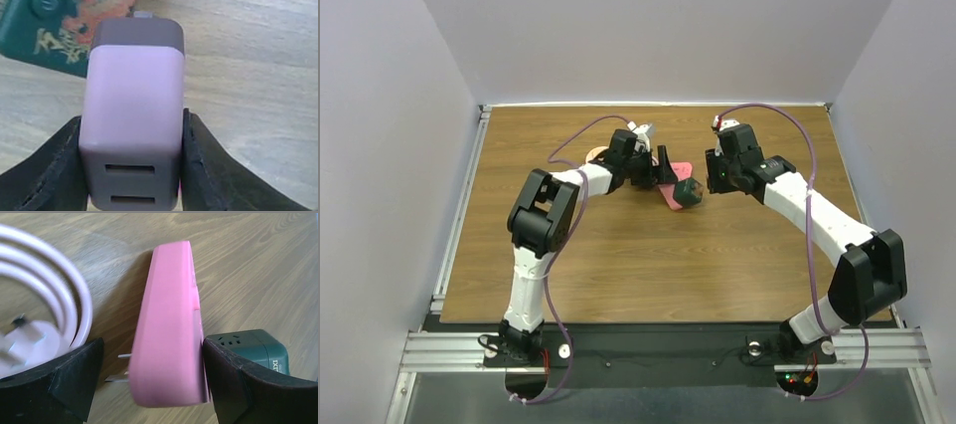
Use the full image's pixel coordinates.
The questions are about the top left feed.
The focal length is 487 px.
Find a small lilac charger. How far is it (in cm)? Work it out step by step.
Position in the image: (134, 97)
Opposite edges: (83, 109), (184, 116)
Span in pixels = sqrt((184 - 83)^2 + (116 - 109)^2) = 101 px
True span: about 2.6 cm
Depth = focal length * true span / span in pixels = 487 * 2.6 / 101 = 12.5 cm
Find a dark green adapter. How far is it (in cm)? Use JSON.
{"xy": [49, 0], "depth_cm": 20.5}
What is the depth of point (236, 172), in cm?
9.7
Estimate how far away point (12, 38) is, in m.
0.204
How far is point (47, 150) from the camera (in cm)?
11.3
